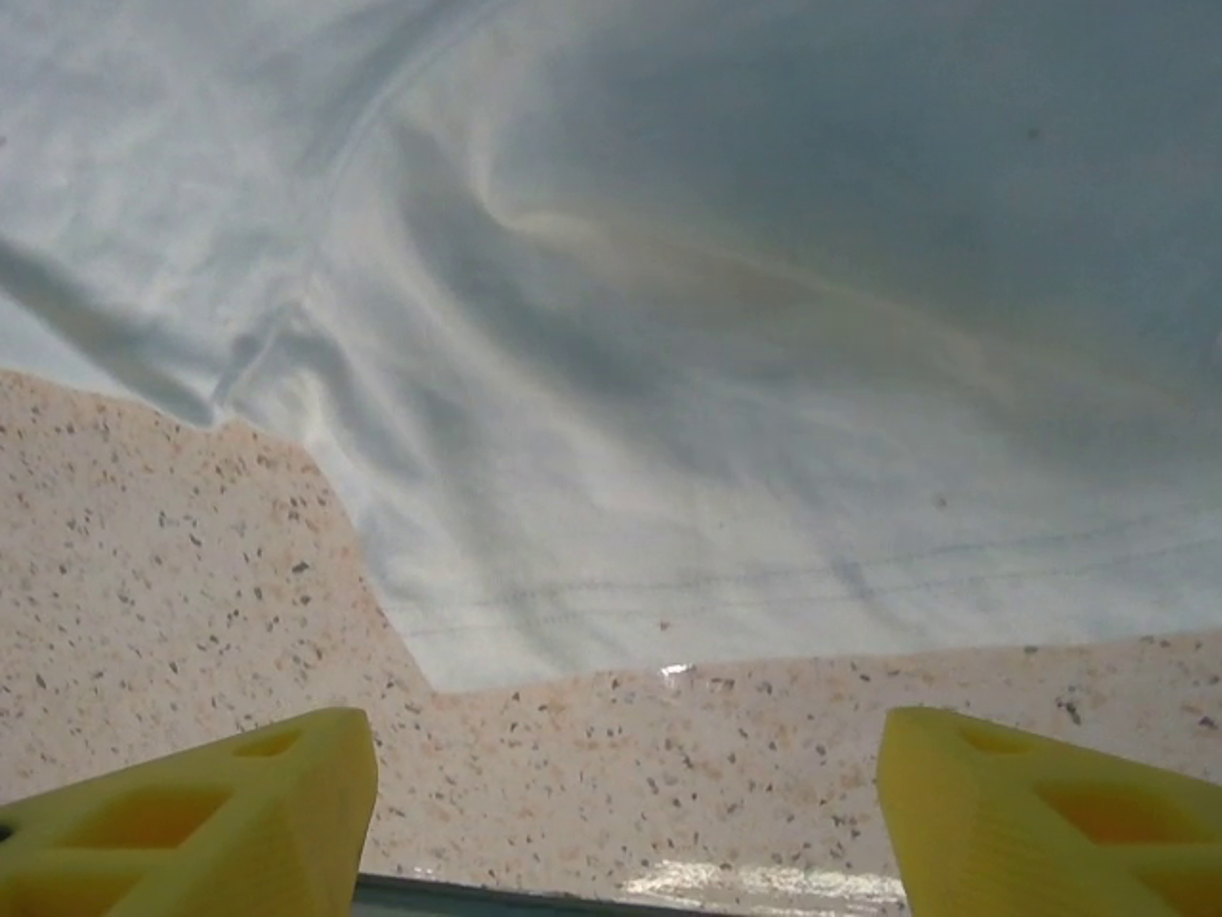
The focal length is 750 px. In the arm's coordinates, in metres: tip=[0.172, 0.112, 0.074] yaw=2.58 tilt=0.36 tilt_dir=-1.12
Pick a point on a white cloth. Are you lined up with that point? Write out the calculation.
White cloth: pixel (690, 329)
Where the gripper would land: (719, 554)
Offset right in the image ≈ -0.007 m
Offset up in the image ≈ 0.044 m
Image right, in the arm's axes = (cos(yaw), sin(yaw)) = (cos(2.58), sin(2.58)) = (-0.846, 0.533)
Image up, in the arm's axes = (-sin(yaw), cos(yaw)) = (-0.533, -0.846)
Move = offset right * image right + offset up * image up = -0.007 * (-0.846, 0.533) + 0.044 * (-0.533, -0.846) = (-0.018, -0.041) m
New position = tip + move = (0.172, 0.112) + (-0.018, -0.041) = (0.154, 0.071) m
Distance to move = sqrt((-0.018)^2 + (-0.041)^2) = 0.045 m
Lined up (within 0.02 m)? 0.045 >= 0.02, so no
